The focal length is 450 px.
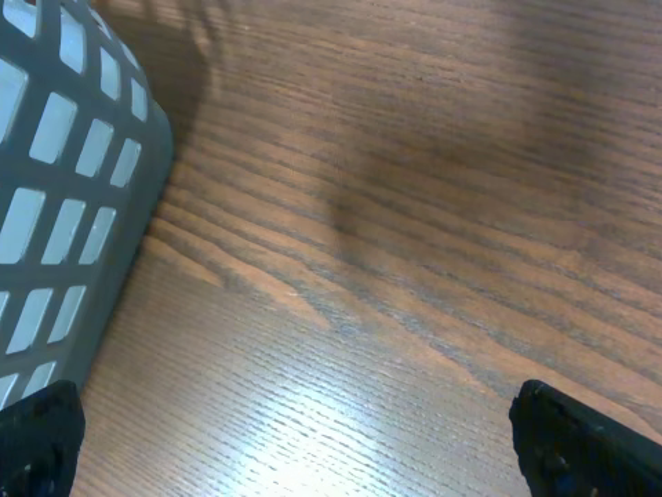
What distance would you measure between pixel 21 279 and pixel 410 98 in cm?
17.9

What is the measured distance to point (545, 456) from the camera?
0.08 meters

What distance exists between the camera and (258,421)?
212 millimetres

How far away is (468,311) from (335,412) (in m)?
0.08

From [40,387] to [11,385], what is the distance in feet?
0.07

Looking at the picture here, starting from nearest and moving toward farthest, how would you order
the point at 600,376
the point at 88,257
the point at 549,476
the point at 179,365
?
1. the point at 549,476
2. the point at 88,257
3. the point at 600,376
4. the point at 179,365

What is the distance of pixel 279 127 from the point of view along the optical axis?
0.737 feet

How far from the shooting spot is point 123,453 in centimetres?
22.0

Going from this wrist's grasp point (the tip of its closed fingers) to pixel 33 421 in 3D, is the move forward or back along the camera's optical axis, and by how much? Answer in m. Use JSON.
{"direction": "back", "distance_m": 0.017}

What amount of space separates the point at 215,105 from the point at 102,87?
0.09 meters

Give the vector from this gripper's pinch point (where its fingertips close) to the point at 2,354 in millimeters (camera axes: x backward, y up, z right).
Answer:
(-48, -2, -103)

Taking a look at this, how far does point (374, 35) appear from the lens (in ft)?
0.73

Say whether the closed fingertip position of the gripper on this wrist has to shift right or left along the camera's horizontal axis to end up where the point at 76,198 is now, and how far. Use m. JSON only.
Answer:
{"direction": "left", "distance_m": 0.081}

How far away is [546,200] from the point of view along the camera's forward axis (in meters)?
0.20

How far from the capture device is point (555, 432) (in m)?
0.08

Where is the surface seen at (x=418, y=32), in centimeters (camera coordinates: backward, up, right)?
(-21.9, 10.4, 4.2)

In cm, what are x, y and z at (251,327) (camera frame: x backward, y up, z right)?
(-21.7, -3.9, -3.9)

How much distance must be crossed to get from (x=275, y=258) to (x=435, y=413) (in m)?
0.10

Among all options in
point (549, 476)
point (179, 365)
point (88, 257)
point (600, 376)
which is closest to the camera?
point (549, 476)

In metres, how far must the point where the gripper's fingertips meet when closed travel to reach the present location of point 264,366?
0.12

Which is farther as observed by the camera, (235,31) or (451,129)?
(235,31)

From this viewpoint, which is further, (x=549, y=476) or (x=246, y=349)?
(x=246, y=349)

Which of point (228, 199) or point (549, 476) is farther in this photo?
point (228, 199)

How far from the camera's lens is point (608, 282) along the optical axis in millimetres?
198

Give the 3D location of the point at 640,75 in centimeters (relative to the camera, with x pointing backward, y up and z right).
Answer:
(-20.4, 7.5, 13.3)

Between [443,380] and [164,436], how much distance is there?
0.14 m

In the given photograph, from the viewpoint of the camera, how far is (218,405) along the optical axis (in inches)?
8.48
